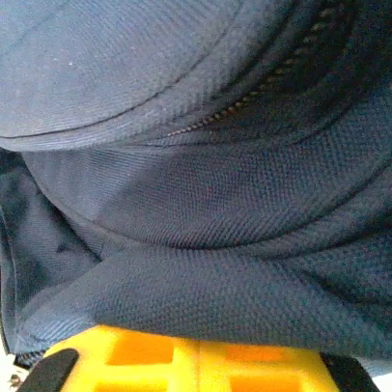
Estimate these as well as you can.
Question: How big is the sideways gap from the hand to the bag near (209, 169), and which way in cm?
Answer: Right by 0.2 cm

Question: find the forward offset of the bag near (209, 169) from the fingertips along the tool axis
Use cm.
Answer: ~0.6 cm

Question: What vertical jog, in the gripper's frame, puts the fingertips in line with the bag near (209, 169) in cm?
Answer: Up by 3.5 cm

